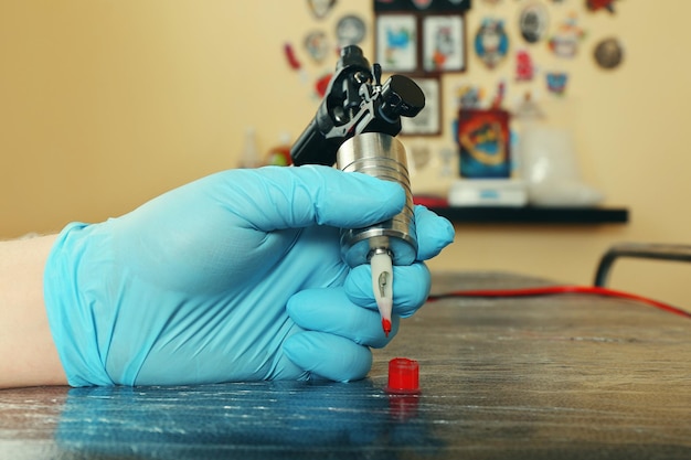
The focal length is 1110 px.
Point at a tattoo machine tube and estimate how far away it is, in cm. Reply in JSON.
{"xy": [387, 169], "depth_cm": 42.4}
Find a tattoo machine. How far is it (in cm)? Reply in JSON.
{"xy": [368, 151], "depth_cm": 42.4}
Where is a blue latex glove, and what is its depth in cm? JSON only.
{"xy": [230, 282], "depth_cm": 43.0}
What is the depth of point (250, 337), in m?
0.439
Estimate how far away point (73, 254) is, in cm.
43.4
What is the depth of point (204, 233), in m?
0.413
